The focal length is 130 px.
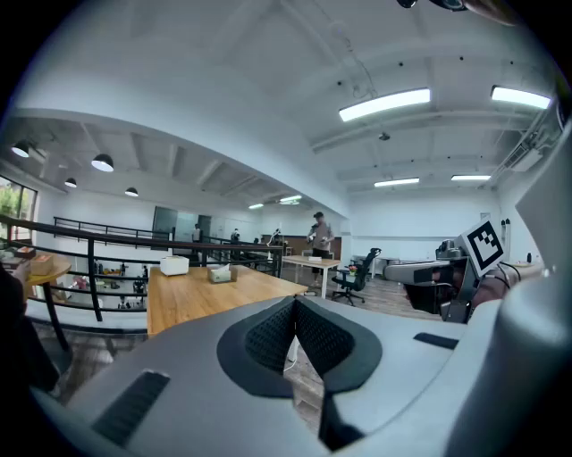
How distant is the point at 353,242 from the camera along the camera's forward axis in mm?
5757

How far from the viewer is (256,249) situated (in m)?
2.27

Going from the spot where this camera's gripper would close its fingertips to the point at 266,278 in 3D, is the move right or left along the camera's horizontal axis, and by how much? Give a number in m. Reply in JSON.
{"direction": "left", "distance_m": 0.258}

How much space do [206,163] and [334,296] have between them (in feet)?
20.66

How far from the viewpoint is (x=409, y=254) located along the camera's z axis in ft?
14.31

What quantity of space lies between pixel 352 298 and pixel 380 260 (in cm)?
299.2

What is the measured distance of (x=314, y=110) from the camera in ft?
7.90

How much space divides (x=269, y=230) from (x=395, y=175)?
669.2 centimetres

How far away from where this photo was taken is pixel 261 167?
2.27 m

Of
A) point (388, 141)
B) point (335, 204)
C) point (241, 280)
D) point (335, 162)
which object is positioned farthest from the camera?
point (335, 204)

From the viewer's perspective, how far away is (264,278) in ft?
4.15

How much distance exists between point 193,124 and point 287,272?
499.2cm

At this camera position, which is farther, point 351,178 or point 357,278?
point 351,178

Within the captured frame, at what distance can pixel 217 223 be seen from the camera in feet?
22.88

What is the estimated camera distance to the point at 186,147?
1.44 meters

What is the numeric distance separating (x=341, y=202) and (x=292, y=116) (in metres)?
3.59

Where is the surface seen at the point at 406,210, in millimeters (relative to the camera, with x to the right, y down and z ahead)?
(4677, -746, 4571)

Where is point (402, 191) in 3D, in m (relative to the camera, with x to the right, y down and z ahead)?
(4.656, -1.557, 4.679)

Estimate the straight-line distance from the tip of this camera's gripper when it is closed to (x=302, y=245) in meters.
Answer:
7.01

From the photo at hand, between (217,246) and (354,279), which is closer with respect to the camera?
(217,246)

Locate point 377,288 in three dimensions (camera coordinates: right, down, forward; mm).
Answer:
(2517, 1780, 3411)

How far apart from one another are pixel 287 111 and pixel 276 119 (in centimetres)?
32.1

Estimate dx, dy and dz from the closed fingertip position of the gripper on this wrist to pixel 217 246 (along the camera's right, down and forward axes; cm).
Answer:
(-103.0, 20.2, 161.9)

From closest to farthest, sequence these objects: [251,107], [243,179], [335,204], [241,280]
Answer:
1. [241,280]
2. [251,107]
3. [335,204]
4. [243,179]

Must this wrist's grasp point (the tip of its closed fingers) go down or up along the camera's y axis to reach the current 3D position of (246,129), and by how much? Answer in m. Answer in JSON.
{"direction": "up", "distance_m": 1.788}

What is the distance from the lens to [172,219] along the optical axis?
5.60 m
